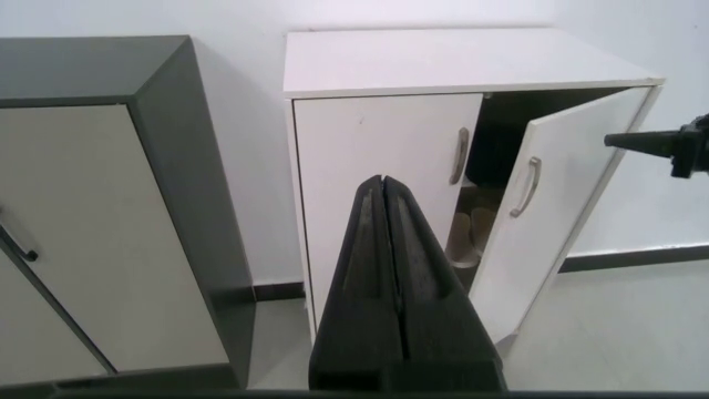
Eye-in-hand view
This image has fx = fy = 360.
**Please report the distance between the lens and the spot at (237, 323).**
about 74.2 centimeters

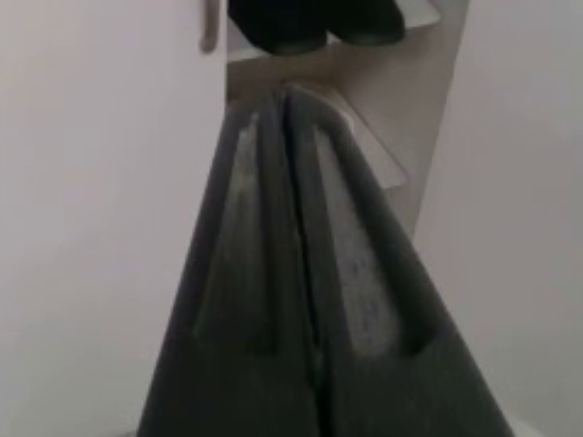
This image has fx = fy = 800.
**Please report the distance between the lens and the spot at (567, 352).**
about 69.6 centimeters

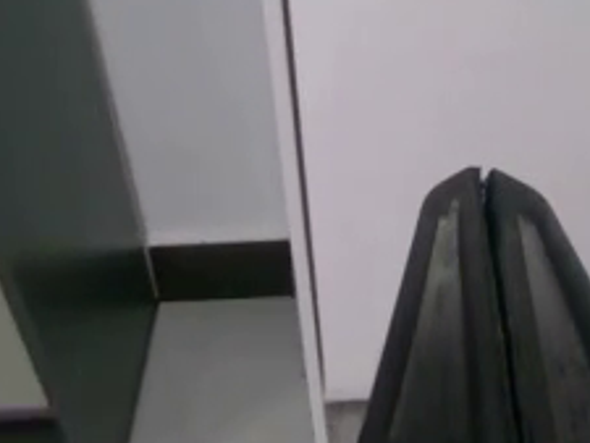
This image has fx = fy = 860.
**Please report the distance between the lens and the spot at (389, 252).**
about 47.0 centimeters

